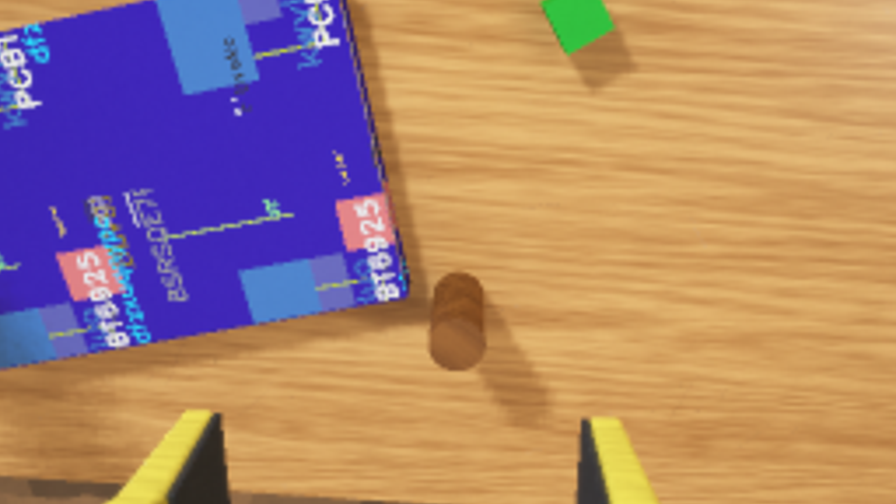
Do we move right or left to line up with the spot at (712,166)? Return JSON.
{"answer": "right"}

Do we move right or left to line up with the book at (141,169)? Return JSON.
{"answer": "left"}

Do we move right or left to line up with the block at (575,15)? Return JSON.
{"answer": "right"}

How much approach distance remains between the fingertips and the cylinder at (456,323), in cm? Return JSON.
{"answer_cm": 23.0}

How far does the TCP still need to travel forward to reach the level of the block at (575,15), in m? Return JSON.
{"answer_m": 0.263}

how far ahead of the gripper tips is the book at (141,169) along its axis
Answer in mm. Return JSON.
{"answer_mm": 263}

